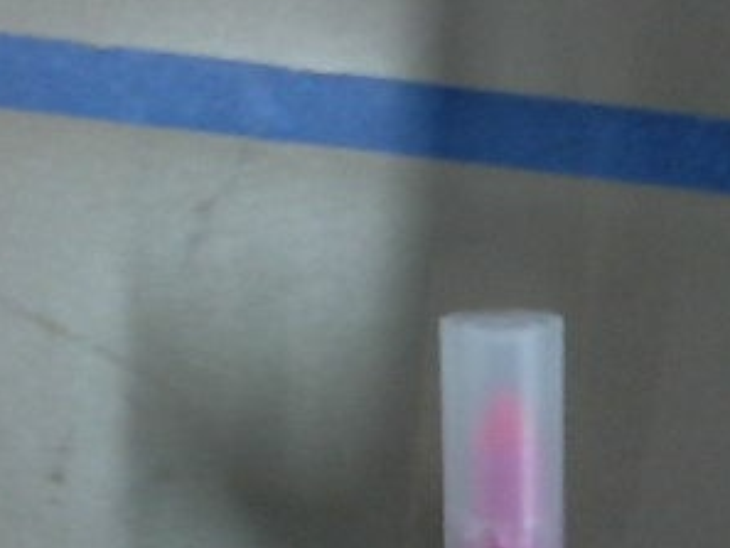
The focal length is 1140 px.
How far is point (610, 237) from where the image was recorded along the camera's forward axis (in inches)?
6.17

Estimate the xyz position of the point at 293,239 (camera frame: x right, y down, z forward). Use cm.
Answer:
(-1.0, -0.5, 15.8)

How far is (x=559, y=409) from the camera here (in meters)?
0.141

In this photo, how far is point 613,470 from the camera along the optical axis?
163mm

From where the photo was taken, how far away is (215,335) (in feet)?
0.527

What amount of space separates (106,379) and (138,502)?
0.019 meters

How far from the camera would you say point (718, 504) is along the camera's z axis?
164mm

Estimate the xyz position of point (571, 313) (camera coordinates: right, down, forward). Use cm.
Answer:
(2.9, 0.6, 15.9)

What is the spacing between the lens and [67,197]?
0.520ft

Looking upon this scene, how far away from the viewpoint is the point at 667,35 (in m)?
0.151

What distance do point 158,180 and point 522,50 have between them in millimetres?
53

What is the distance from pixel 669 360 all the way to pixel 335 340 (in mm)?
47

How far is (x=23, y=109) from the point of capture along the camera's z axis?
15.7 cm

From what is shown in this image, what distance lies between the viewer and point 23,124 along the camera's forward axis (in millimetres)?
157

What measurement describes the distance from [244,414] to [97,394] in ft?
0.069

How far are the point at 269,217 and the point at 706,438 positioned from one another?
7.0 cm

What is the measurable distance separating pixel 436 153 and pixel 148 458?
60mm

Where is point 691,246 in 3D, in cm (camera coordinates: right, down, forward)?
(4.5, -0.4, 15.7)
